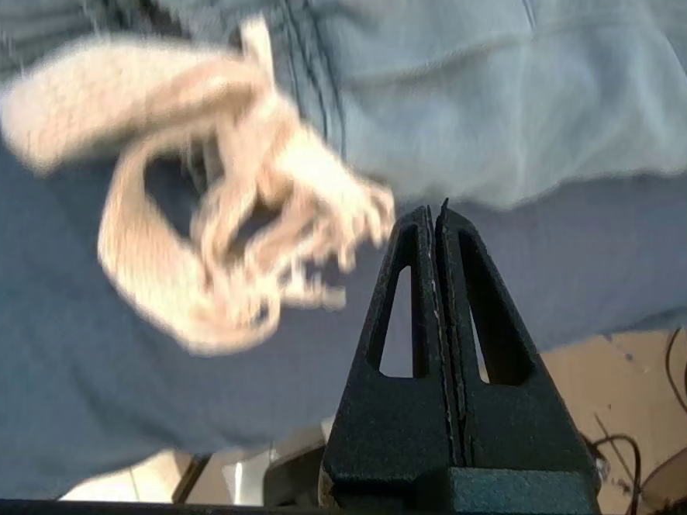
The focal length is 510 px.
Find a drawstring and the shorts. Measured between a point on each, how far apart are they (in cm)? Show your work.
Drawstring: at (224, 212), depth ≈ 16.6 cm
Shorts: at (528, 88), depth ≈ 21.5 cm
Difference across the image ≈ 12.6 cm
Depth difference = 21.5 − 16.6 = 4.9 cm
Straight-line distance = √(difference across the image² + depth difference²) = √(12.6² + 4.9²) = 13.5 cm
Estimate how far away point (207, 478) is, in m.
0.553
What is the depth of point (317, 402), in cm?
26.6
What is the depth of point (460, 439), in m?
0.075
